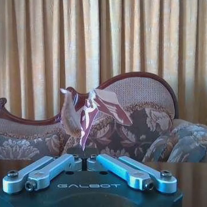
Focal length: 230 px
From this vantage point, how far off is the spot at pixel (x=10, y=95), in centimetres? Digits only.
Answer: 226.9
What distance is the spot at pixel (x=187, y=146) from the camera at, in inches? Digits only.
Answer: 41.8
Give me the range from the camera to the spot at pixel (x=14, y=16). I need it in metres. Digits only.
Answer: 2.213
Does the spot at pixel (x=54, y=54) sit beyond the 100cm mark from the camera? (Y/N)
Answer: Y
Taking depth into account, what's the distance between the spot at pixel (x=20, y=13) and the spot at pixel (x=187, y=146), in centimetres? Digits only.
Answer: 198.8
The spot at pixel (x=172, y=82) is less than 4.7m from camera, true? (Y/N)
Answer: Y
